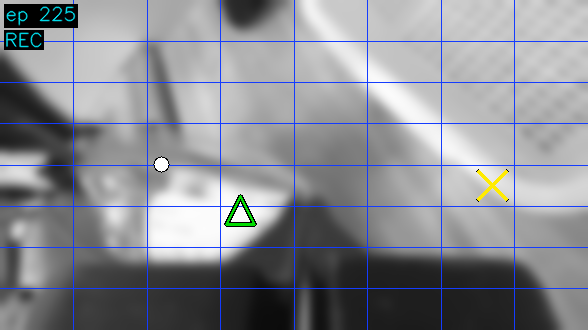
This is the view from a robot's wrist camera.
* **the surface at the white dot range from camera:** 19.5 centimetres
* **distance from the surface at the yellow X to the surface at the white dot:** 18.1 centimetres
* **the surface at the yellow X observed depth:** 17.5 centimetres
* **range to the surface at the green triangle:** 17.2 centimetres
